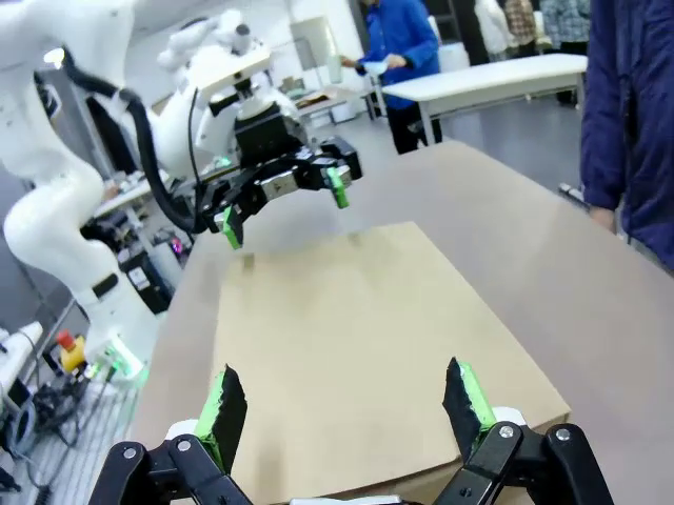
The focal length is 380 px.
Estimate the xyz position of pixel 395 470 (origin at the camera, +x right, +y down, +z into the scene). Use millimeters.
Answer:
(26, 92, 150)

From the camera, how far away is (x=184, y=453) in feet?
0.312

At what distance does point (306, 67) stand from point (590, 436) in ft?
19.195

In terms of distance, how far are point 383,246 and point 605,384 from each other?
0.221 m

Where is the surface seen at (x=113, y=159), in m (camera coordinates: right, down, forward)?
(-3.312, -1.510, 4.867)

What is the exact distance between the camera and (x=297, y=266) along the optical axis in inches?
13.08

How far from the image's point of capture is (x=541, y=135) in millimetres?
3042

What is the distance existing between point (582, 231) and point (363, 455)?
391mm

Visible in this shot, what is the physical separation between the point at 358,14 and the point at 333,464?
607.5cm

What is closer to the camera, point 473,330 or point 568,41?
point 473,330

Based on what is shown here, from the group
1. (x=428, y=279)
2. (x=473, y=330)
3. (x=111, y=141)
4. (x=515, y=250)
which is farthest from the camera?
(x=111, y=141)

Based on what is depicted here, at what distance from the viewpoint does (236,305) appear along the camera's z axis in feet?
0.980

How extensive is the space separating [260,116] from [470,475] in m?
0.352

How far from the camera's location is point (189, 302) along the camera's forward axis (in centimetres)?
55.1

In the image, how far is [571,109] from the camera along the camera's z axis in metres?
3.492

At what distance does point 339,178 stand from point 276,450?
0.709 ft

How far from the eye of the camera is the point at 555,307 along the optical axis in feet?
1.051

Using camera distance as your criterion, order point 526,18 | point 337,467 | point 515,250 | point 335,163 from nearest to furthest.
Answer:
1. point 337,467
2. point 335,163
3. point 515,250
4. point 526,18

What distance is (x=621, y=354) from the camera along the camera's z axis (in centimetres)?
25.0

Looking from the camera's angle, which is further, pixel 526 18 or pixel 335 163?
pixel 526 18

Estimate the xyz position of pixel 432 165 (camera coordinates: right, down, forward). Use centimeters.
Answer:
(18.3, -18.5, 71.0)

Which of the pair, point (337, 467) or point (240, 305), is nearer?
point (337, 467)

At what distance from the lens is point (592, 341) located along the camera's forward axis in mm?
273
